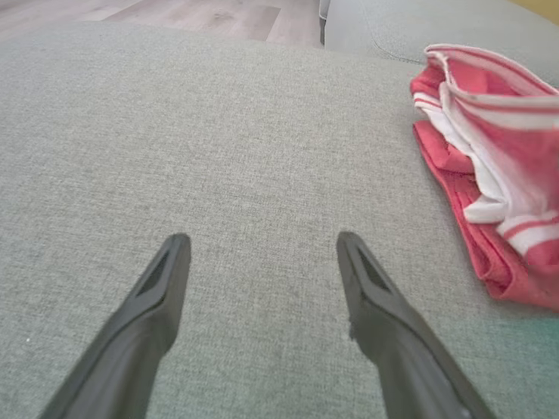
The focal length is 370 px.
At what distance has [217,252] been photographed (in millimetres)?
169

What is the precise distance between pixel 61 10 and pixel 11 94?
5.858 feet

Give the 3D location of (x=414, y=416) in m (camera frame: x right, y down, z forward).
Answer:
(0.023, 0.035, 0.063)

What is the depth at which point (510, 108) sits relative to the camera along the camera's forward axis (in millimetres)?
188

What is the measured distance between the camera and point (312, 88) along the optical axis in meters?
0.302

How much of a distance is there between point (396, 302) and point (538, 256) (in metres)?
0.117

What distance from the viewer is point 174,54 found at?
33.7 cm

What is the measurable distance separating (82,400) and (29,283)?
114mm

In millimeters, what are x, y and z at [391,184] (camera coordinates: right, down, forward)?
(64, -14, 216)

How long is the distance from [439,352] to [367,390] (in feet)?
0.256

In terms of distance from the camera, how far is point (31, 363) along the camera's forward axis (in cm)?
12.7

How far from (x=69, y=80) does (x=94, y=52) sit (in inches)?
2.70

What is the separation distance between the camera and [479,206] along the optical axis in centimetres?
18.3

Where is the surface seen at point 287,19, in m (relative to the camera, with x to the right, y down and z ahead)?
(0.040, -1.034, 2.022)

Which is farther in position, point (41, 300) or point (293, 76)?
point (293, 76)

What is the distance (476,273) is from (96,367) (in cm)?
16.9

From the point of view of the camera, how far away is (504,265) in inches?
6.56

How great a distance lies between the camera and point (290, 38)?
68.53 inches

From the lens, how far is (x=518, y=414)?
13.8cm

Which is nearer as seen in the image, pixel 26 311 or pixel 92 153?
pixel 26 311

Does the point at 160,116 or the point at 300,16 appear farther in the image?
the point at 300,16

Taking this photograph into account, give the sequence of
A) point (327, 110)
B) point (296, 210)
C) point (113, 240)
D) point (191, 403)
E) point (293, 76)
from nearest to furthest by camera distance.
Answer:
point (191, 403) → point (113, 240) → point (296, 210) → point (327, 110) → point (293, 76)

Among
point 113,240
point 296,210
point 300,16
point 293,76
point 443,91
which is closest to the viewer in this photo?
point 113,240
